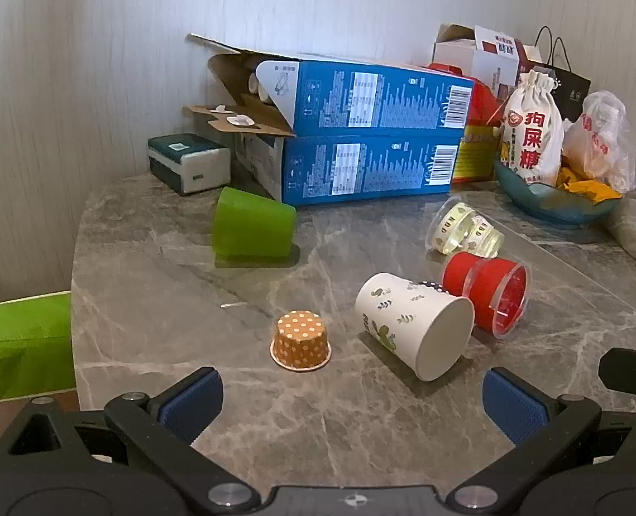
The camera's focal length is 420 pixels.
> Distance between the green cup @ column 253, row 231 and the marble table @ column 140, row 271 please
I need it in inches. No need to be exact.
5 inches.
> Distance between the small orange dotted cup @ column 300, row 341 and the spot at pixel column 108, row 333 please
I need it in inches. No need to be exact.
7 inches.
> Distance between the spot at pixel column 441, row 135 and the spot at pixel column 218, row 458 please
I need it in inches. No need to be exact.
23 inches.
